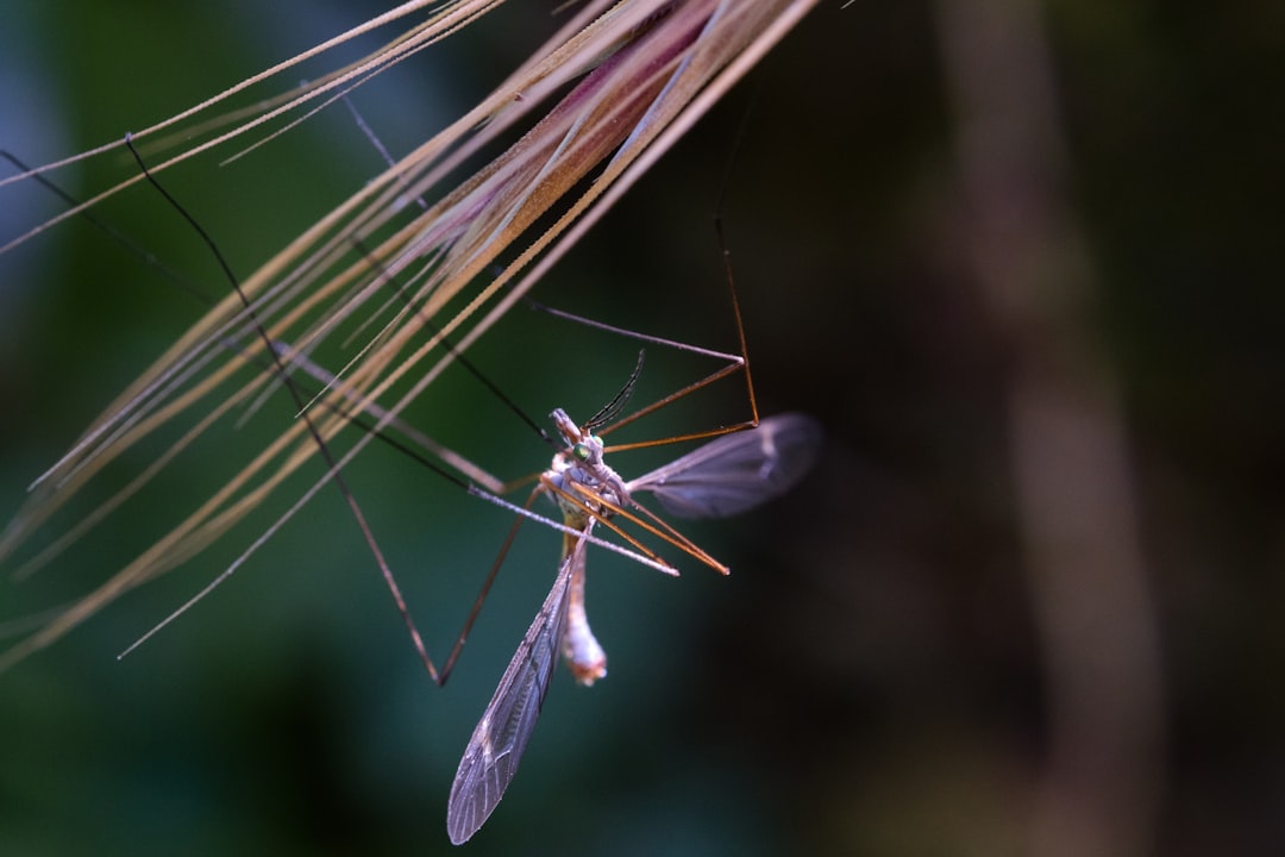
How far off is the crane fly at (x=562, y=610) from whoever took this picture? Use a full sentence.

Measured from the camera, the crane fly at (x=562, y=610) is 7.6cm away.

